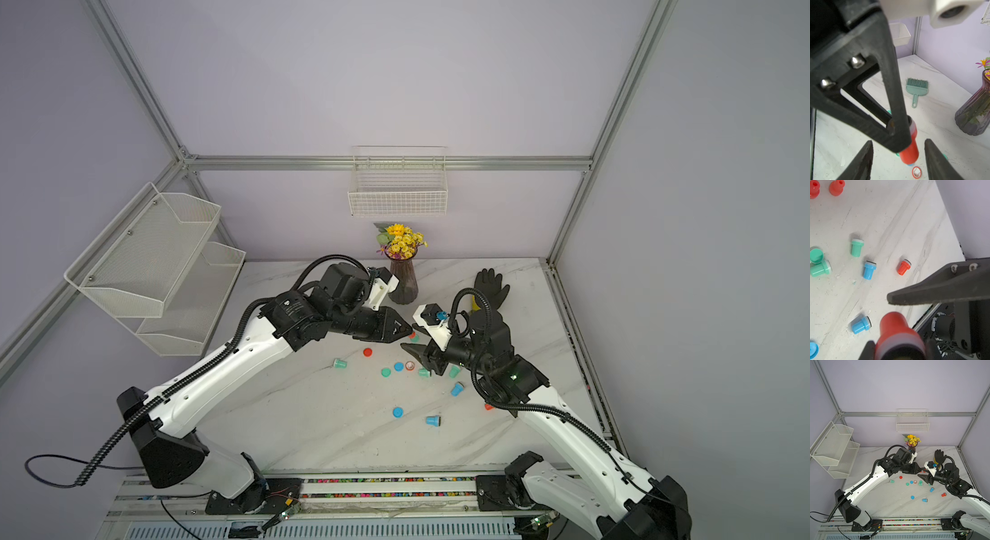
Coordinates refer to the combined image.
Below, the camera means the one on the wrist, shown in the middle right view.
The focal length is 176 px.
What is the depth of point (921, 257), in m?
0.513
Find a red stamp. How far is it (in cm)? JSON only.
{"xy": [899, 352], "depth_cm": 8.2}
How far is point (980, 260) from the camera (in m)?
0.131
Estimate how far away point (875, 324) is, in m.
0.398
